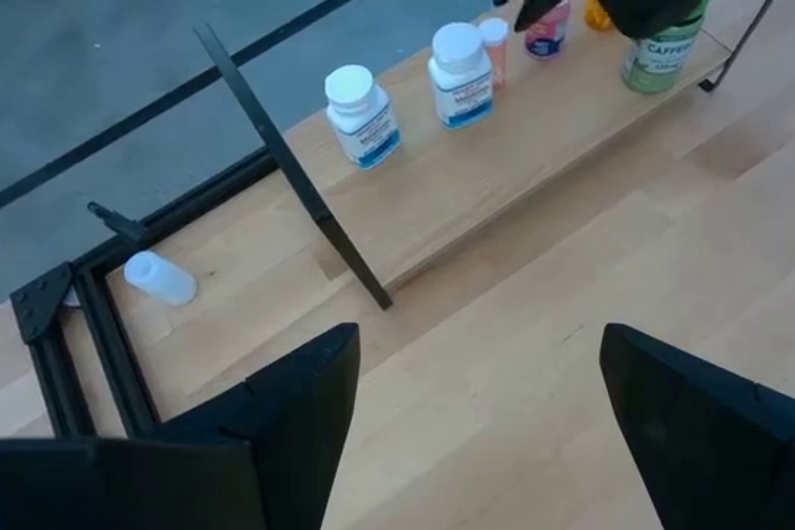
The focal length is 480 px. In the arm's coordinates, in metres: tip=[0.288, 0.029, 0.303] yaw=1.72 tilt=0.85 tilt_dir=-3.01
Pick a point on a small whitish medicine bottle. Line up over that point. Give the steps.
Small whitish medicine bottle: at (361, 117)
Spot straight below the gripper: (443, 478)
Offset right in the image ≈ -0.067 m
Offset up in the image ≈ 0.256 m
Image right, in the arm's axes = (cos(yaw), sin(yaw)) = (cos(1.72), sin(1.72)) = (-0.149, 0.989)
Image up, in the arm's axes = (-sin(yaw), cos(yaw)) = (-0.989, -0.149)
Move = offset right × image right + offset up × image up = -0.067 × (-0.149, 0.989) + 0.256 × (-0.989, -0.149) = (-0.243, -0.104) m
New position = tip + move = (0.288, 0.029) + (-0.243, -0.104) = (0.045, -0.075) m
Distance to move = √((-0.243)² + (-0.104)²) = 0.264 m
Lined up before the move (within 0.02 m)? 0.264 ≥ 0.02, so no
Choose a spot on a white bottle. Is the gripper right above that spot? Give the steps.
White bottle: at (458, 64)
Spot straight below the gripper: (443, 478)
Offset right in the image ≈ 0.011 m
Offset up in the image ≈ 0.290 m
Image right, in the arm's axes = (cos(yaw), sin(yaw)) = (cos(1.72), sin(1.72)) = (-0.149, 0.989)
Image up, in the arm's axes = (-sin(yaw), cos(yaw)) = (-0.989, -0.149)
Move = offset right × image right + offset up × image up = 0.011 × (-0.149, 0.989) + 0.290 × (-0.989, -0.149) = (-0.288, -0.032) m
New position = tip + move = (0.288, 0.029) + (-0.288, -0.032) = (0.000, -0.003) m
Distance to move = √((-0.288)² + (-0.032)²) = 0.290 m
Lined up (within 0.02 m)? 0.290 ≥ 0.02, so no
